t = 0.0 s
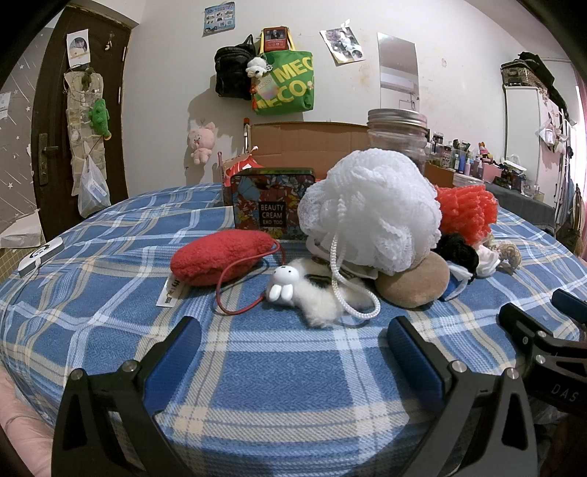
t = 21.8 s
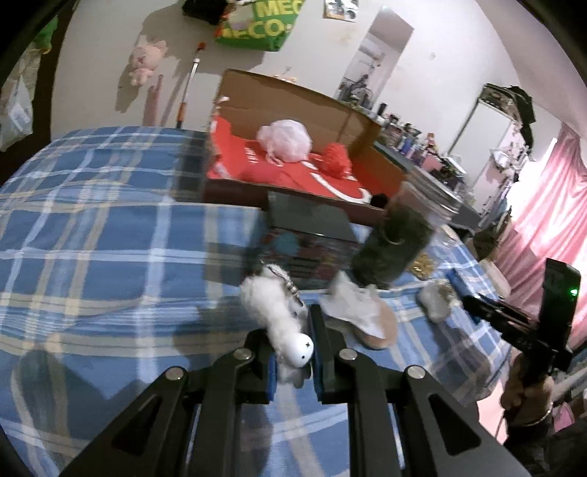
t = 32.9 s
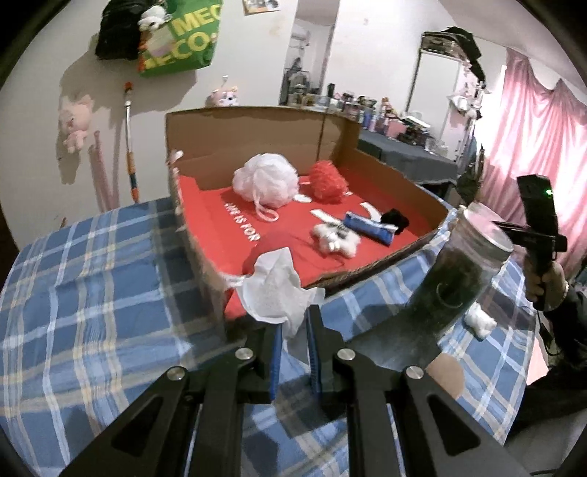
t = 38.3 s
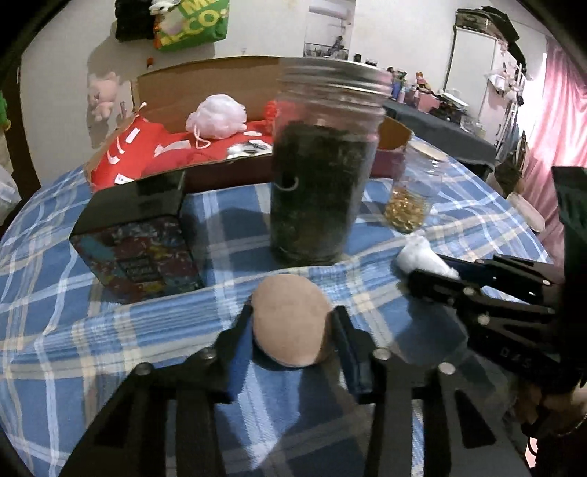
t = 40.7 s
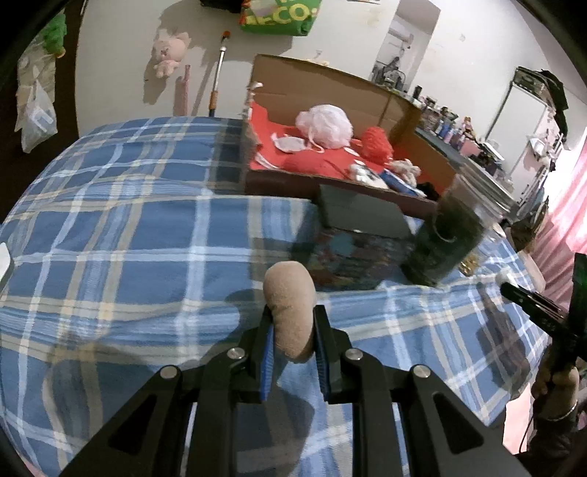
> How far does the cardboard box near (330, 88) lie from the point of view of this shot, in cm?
33.6
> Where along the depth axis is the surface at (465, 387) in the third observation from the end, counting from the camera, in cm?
14.7
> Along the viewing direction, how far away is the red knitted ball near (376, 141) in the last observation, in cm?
35.3
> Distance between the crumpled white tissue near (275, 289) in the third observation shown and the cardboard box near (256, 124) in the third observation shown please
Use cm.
30.2
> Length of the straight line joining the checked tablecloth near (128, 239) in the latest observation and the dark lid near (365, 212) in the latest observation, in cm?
17.9
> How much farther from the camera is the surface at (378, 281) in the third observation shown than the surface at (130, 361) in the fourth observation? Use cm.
13.6
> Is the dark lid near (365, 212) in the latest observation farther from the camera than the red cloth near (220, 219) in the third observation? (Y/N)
N
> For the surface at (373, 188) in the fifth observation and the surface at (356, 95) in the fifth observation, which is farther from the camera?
surface at (356, 95) in the fifth observation
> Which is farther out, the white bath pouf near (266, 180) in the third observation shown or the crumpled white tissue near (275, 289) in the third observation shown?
white bath pouf
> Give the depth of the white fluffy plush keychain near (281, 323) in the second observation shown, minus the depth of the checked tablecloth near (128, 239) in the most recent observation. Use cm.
-6.1
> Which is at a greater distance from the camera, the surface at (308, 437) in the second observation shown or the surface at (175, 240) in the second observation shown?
surface at (175, 240) in the second observation shown
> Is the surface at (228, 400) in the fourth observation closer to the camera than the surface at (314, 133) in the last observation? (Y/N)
Y
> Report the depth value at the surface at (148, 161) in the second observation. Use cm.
23.5
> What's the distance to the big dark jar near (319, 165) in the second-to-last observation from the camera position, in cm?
9.9
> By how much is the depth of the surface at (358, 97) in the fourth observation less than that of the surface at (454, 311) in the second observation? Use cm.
19.0
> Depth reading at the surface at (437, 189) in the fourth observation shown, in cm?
16.3
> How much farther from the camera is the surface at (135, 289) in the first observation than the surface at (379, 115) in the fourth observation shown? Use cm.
4.8
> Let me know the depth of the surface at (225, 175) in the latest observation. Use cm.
22.9
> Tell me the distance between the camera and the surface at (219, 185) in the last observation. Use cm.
21.5
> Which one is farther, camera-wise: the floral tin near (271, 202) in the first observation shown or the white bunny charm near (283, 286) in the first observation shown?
floral tin
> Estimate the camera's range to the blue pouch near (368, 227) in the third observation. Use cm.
30.3
